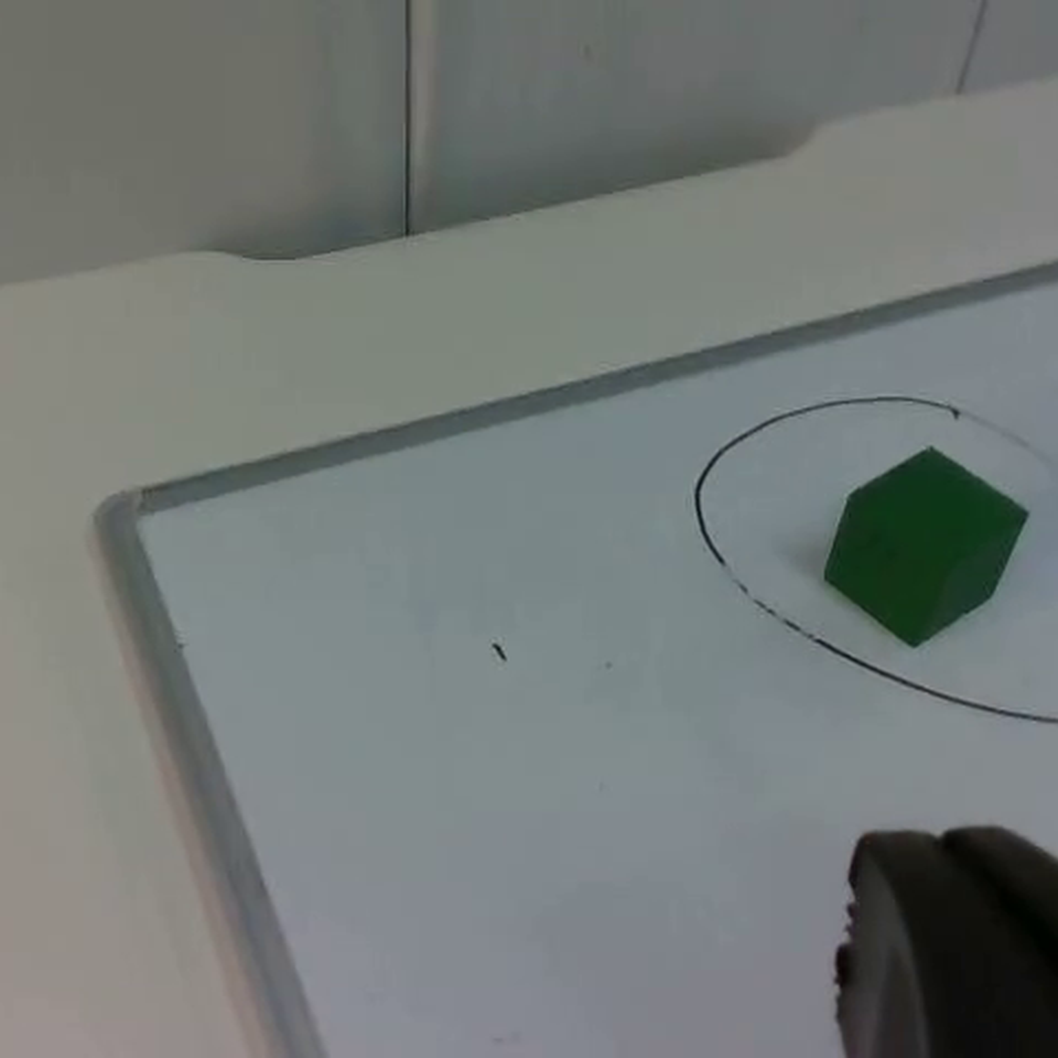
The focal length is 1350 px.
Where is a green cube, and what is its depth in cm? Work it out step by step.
Position in the image: (922, 543)
Endpoints: (850, 498), (993, 593)
Apparent span = sqrt((993 - 850)^2 + (593 - 498)^2) = 172 px
Real span ≈ 7.3 cm
Depth = focal length * real span / apparent span = 1350 * 7.3 / 172 = 57.3 cm
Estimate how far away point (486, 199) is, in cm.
84.5
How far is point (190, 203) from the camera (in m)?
0.770
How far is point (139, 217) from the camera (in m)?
0.764
